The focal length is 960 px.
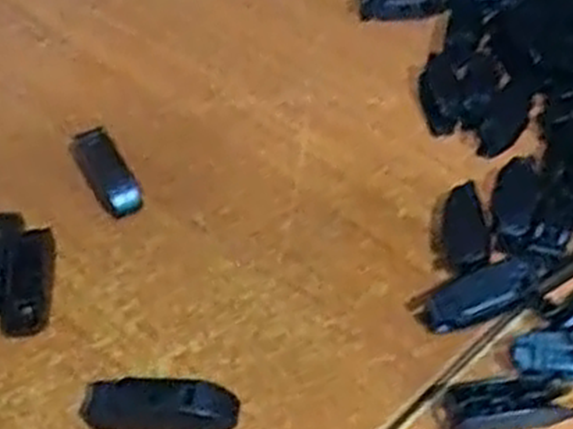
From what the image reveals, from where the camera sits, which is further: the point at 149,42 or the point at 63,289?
the point at 149,42

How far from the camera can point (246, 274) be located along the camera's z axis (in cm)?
42.1

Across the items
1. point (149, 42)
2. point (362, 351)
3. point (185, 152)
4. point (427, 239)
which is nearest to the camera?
point (362, 351)

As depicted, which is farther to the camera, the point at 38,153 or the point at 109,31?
the point at 109,31

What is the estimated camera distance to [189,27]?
554mm

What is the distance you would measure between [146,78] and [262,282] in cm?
15.9

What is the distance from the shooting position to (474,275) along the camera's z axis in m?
0.395

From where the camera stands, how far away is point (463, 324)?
390 mm

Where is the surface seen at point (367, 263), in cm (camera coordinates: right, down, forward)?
(3.6, 2.2, 42.4)

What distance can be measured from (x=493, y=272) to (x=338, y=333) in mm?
68

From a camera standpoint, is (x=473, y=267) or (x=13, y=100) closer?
(x=473, y=267)

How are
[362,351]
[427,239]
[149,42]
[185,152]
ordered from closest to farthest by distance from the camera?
[362,351]
[427,239]
[185,152]
[149,42]

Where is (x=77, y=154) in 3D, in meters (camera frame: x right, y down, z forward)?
(-0.102, -0.029, 0.472)

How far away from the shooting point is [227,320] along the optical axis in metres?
0.405

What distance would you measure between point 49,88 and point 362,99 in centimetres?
17.1

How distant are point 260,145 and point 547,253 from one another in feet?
0.502

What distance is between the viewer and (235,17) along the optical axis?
1.822 ft

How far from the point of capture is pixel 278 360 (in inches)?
15.29

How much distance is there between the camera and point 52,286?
421 mm

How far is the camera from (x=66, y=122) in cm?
50.3

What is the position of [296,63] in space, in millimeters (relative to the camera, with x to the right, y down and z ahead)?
(6, -82, 522)

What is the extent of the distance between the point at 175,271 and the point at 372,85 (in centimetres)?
15.9
